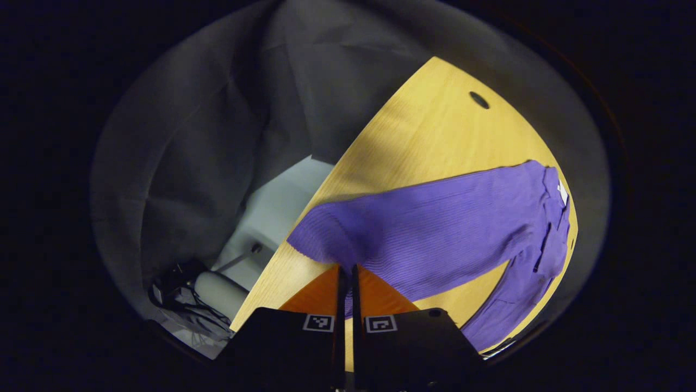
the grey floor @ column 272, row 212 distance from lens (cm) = 71.2
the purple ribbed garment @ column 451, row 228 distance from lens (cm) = 15.9
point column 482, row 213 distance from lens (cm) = 16.4
